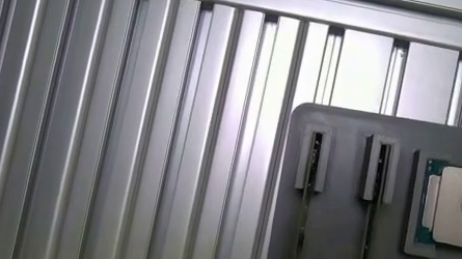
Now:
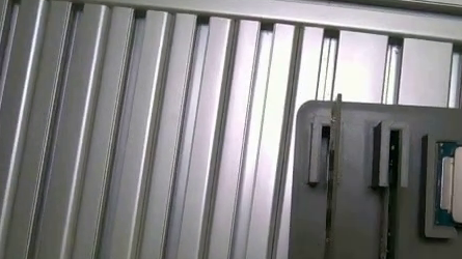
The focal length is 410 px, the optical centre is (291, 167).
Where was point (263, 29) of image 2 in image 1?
[267, 21]
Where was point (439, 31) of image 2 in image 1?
[447, 37]
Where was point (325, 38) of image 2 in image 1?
[329, 35]
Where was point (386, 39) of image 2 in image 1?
[392, 42]
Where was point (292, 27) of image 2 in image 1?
[297, 21]
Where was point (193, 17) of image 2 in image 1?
[197, 2]
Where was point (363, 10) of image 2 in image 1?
[371, 13]
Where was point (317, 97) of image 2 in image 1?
[314, 99]
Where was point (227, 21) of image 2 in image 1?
[232, 9]
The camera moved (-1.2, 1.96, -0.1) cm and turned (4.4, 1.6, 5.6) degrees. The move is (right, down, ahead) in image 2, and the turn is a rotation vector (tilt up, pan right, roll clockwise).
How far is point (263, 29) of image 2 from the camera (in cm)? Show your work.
In image 1: (267, 21)
Lens distortion: small
Corrected for the turn = (267, 21) rotated by (-4.4, -1.6, -5.6) degrees = (244, 59)
Parallax in y = 59 − 29 = 30 px
Pixels from centre = 59 − 167 = -108 px
Depth = (focal length × move down − pixels from centre × move ahead) / parallax = (410 × 1.96 − (-108) × (-0.1)) / 30 = (803.6 − 10.8) / 30 = 792.8 / 30 = 26.4 cm
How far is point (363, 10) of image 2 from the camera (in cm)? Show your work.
In image 1: (371, 13)
Lens distortion: small
Corrected for the turn = (371, 13) rotated by (-4.4, -1.6, -5.6) degrees = (344, 42)
Parallax in y = 42 − 10 = 32 px
Pixels from centre = 42 − 167 = -125 px
Depth = (focal length × move down − pixels from centre × move ahead) / parallax = (410 × 1.96 − (-125) × (-0.1)) / 32 = (803.6 − 12.5) / 32 = 791.1 / 32 = 24.7 cm
